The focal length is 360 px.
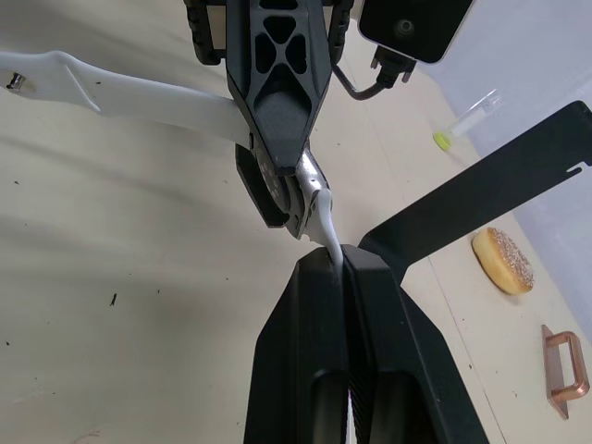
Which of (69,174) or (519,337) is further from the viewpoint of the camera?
(519,337)

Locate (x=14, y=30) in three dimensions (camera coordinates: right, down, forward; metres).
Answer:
(-0.157, -0.107, 0.203)

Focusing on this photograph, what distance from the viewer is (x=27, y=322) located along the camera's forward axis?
0.136 metres

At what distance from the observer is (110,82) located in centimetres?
9.0

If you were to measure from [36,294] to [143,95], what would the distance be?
0.102 metres

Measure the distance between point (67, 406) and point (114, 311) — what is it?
0.039 m

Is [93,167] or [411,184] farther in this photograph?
[411,184]

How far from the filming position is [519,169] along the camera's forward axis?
22.0 cm

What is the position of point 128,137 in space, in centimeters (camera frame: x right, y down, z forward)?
(-9.7, -4.8, 21.2)

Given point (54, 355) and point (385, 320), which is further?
point (54, 355)

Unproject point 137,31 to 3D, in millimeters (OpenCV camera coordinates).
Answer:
(-117, -140, 268)

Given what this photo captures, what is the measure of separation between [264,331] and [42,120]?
7.16 inches

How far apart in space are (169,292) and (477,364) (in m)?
0.286

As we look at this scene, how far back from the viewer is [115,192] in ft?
0.615

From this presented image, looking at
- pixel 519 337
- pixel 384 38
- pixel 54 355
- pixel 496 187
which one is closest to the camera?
pixel 54 355

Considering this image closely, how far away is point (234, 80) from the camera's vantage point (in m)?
0.091

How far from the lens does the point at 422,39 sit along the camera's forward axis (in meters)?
0.168

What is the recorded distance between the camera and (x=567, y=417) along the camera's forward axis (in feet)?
1.220

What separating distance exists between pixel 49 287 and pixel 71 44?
16.0cm

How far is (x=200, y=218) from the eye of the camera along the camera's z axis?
212 mm

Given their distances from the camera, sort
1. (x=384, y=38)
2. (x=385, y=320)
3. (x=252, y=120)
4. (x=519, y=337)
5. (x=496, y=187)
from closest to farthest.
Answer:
(x=385, y=320), (x=252, y=120), (x=384, y=38), (x=496, y=187), (x=519, y=337)

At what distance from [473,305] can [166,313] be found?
0.330m

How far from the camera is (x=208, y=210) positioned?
0.219 metres
